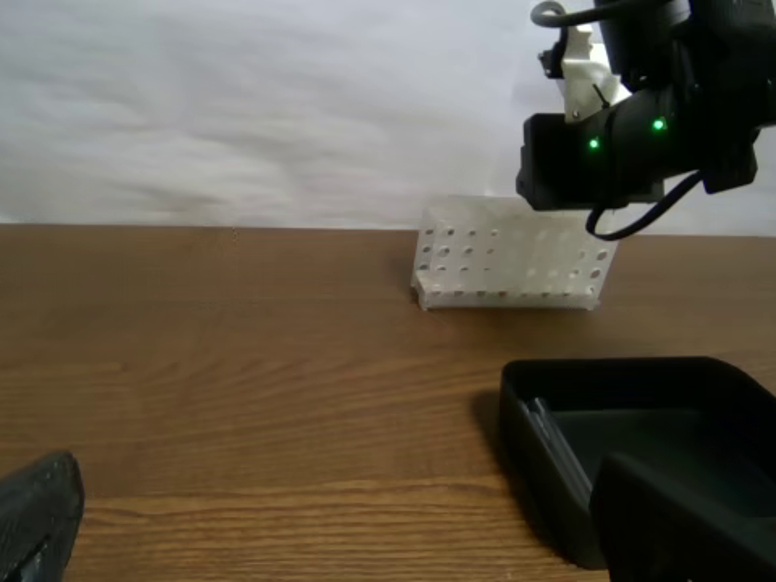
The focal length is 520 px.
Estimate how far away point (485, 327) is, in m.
0.472
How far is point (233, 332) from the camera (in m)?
0.438
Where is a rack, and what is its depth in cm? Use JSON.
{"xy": [506, 257], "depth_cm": 47.5}
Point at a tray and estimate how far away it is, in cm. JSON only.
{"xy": [621, 375], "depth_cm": 36.9}
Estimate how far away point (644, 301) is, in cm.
54.0
